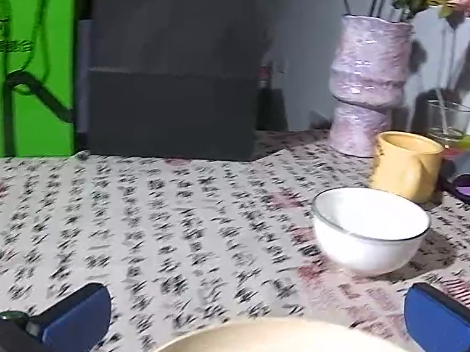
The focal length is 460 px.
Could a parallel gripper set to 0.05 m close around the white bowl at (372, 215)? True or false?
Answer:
false
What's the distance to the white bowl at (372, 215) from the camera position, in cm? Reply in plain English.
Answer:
The white bowl at (372, 215) lies at roughly 48.5 cm from the camera.
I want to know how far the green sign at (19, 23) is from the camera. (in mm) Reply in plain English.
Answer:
In camera coordinates, the green sign at (19, 23) has a depth of 587 mm.
